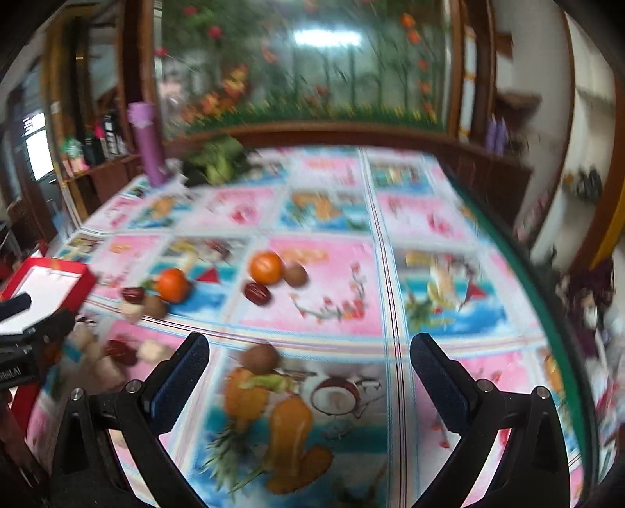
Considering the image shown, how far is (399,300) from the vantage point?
0.701 ft

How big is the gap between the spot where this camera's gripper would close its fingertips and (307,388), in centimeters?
5.7

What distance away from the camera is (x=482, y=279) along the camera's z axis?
230 mm

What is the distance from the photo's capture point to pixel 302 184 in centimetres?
42.1

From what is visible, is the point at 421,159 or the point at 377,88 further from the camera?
the point at 377,88

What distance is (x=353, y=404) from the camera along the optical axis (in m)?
0.143

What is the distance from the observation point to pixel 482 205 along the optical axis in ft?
1.165

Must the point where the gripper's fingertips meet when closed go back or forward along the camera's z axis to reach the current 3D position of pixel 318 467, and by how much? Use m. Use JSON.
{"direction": "back", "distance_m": 0.020}

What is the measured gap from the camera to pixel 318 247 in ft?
0.904

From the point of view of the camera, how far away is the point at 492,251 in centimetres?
26.8

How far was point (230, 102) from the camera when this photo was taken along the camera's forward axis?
1.076 metres

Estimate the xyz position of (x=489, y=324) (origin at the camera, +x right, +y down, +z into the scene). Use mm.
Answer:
(176, 59, 182)

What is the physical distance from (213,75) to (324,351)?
4.838 ft

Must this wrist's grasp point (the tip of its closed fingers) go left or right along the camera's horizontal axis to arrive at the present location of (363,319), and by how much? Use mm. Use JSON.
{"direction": "right", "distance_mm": 45}

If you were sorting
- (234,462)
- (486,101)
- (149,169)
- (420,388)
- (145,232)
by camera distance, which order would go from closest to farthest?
(234,462), (420,388), (145,232), (149,169), (486,101)

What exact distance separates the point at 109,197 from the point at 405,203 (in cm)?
183.3

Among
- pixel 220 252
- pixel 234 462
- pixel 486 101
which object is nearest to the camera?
pixel 234 462

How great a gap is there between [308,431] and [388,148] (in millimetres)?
1307

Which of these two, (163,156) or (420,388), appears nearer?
(420,388)

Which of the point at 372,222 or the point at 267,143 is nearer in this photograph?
the point at 372,222

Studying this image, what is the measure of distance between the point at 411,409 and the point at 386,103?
4.633 ft

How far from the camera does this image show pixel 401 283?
229 millimetres

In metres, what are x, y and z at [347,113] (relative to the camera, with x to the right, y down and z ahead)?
(0.202, -0.817, 1.106)

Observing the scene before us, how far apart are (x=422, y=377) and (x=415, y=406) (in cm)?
7.2

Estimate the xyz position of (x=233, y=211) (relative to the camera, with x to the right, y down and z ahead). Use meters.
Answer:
(-0.117, -0.080, 0.348)

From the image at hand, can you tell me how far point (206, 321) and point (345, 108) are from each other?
4.266 ft

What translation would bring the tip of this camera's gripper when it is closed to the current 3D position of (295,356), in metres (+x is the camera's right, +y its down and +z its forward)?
(-0.012, 0.034, 0.045)
